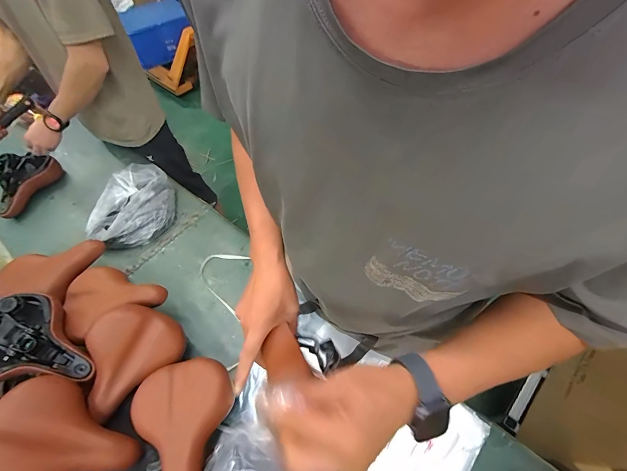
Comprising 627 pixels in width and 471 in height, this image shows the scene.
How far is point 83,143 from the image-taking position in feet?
3.716

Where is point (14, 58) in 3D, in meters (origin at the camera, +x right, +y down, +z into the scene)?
(-0.964, -0.571, 0.995)

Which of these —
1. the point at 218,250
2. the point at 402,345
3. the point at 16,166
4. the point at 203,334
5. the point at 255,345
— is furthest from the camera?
the point at 16,166

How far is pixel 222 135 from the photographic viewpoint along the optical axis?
211.0 centimetres

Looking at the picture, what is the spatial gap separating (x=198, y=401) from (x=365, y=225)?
540 millimetres

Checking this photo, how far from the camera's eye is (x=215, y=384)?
24.36 inches

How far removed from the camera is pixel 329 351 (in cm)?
43.4

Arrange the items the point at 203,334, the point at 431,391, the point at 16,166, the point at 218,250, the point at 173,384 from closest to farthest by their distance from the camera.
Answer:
1. the point at 431,391
2. the point at 173,384
3. the point at 203,334
4. the point at 218,250
5. the point at 16,166

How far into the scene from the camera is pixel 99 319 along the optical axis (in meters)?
0.632

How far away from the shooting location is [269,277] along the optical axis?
17.84 inches

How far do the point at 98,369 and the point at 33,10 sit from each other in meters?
0.919

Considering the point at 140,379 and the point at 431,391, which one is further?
the point at 140,379

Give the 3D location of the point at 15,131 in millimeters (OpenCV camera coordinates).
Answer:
(-1033, -361, 1070)

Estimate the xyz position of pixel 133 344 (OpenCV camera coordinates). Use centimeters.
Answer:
(-37.1, 22.3, 63.5)

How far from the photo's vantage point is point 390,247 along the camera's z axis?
10.11 inches

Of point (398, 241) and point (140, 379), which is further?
point (140, 379)

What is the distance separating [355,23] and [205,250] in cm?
80.9

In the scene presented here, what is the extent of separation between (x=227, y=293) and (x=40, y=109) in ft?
3.893

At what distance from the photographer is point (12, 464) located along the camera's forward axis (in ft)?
1.620

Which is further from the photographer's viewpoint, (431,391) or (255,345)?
(255,345)

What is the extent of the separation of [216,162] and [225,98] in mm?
1855

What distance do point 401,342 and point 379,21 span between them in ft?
1.641

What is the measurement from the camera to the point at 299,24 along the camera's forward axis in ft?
0.609
